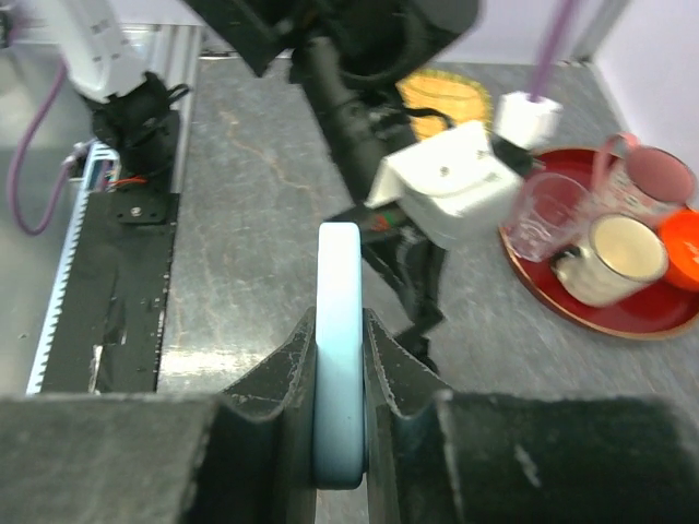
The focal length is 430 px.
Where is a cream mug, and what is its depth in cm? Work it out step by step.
Location: (615, 259)
Opposite edges: (573, 296), (649, 229)
Size in the image = √((649 − 573)² + (296 − 229)²) = 101 px
Physical size ≈ 11.5 cm
Depth = focal length × physical size ÷ size in the image = 430 × 11.5 ÷ 101 = 49.0 cm
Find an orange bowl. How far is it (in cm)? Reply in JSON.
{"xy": [678, 231], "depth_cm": 55.8}
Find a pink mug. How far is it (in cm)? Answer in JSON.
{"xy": [647, 185], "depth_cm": 49.3}
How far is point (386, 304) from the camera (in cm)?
52.4
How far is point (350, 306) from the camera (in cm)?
11.2
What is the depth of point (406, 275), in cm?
28.9
